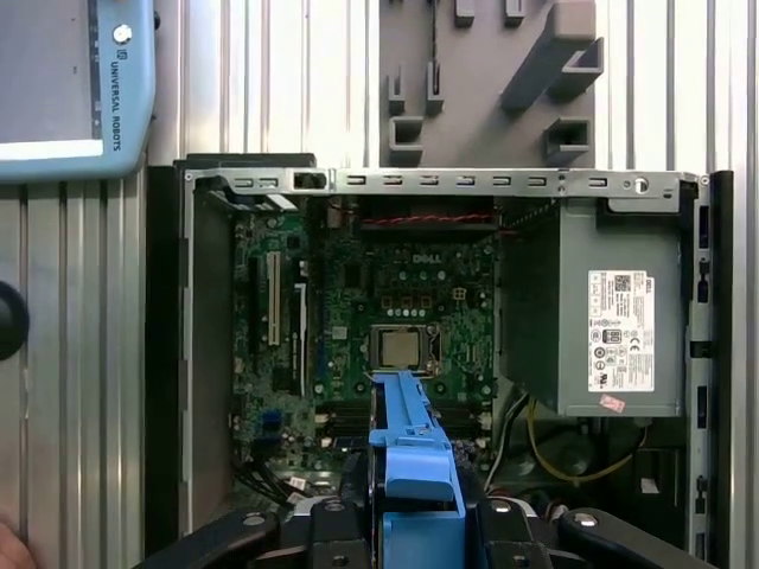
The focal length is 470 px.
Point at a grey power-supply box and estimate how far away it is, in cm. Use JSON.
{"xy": [592, 308], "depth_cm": 29.8}
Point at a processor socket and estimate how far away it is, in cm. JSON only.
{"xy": [396, 346], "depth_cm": 43.4}
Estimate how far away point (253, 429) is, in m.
0.438
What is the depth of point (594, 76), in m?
0.416
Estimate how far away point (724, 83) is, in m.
0.453
